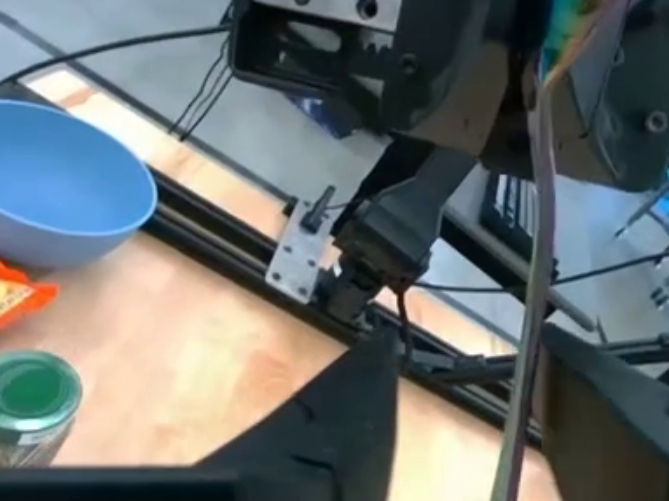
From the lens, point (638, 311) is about 151.1 inches away.
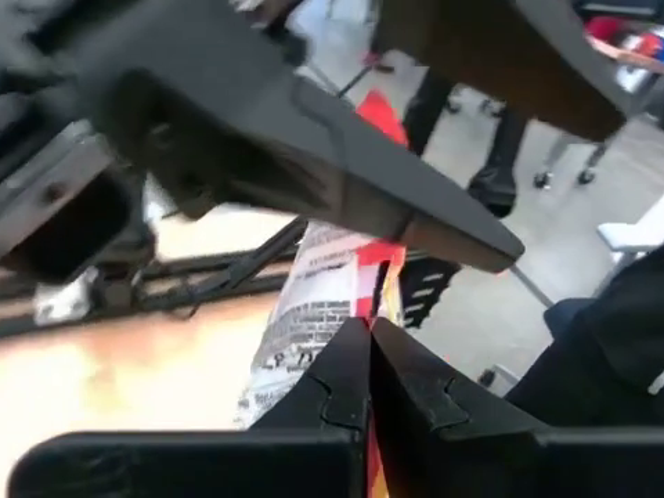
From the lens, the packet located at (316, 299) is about 4.3 inches away.
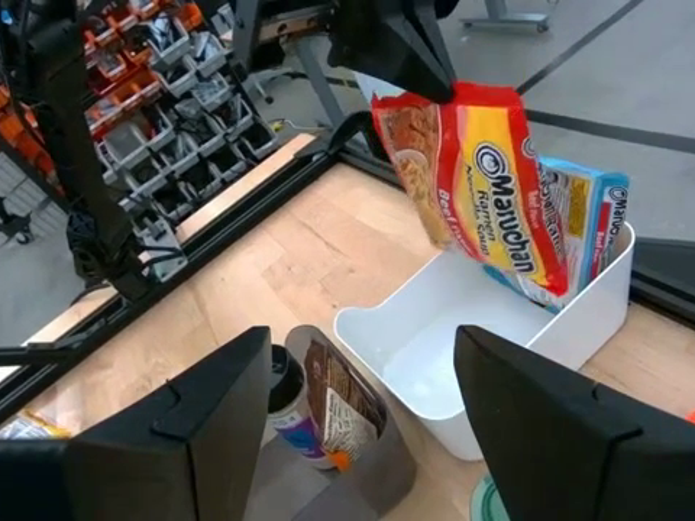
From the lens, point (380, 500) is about 12.7 inches away.
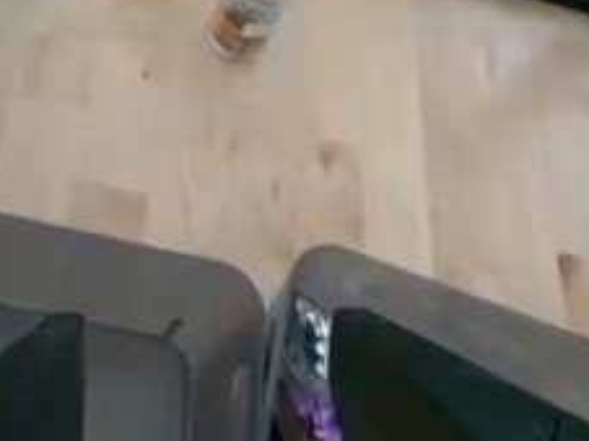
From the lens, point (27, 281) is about 16.2 inches away.
